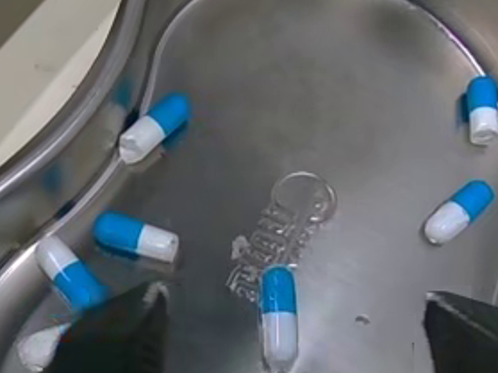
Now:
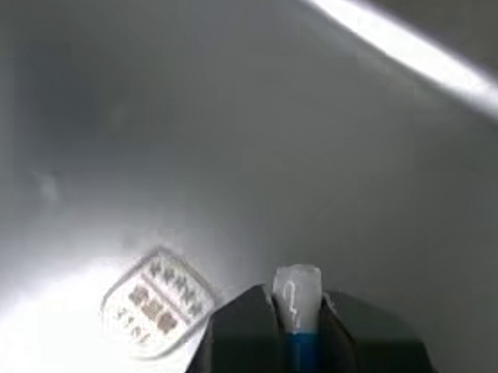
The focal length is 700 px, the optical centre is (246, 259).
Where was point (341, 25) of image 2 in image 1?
out of view
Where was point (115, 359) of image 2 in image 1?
out of view
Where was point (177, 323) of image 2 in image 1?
out of view
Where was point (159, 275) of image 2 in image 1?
out of view
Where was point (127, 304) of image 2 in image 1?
out of view
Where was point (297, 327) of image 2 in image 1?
out of view
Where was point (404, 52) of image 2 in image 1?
out of view
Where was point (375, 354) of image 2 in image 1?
on the gripper
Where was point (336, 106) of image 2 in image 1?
out of view
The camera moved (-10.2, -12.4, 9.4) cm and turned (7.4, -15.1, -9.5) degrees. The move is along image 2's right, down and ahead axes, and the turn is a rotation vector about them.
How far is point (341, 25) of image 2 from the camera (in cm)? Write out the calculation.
Match in image 1: out of view, so can't triangulate
Depth by eye ≈ 17.7 cm
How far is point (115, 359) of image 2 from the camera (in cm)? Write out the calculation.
Match in image 1: out of view, so can't triangulate
Depth by eye ≈ 13.8 cm
